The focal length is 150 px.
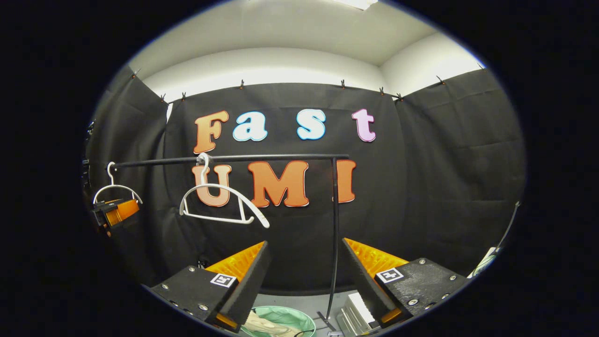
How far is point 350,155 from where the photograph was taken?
100.9 centimetres

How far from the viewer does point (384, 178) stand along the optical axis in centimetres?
102.6

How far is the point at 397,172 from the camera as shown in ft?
3.41

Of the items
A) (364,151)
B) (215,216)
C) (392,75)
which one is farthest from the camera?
(392,75)

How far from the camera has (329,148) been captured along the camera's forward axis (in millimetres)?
1000

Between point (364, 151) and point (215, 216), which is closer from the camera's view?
point (215, 216)

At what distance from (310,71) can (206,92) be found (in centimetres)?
109.0

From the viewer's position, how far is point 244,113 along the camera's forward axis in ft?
3.11

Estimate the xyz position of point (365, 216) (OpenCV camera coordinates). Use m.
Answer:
(0.479, 0.375, 0.989)

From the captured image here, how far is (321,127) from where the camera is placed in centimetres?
101.1

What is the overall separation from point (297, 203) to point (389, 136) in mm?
955

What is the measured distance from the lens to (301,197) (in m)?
0.91

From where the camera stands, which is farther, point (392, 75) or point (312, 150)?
point (392, 75)

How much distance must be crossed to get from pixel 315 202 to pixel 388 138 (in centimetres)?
83.7

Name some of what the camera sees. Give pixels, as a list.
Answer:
- pale garment (262, 325)
- green laundry hamper (299, 318)

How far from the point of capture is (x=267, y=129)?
96.0 centimetres

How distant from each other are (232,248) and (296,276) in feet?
1.87

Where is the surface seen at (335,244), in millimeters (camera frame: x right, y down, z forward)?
(135, 318, 507)
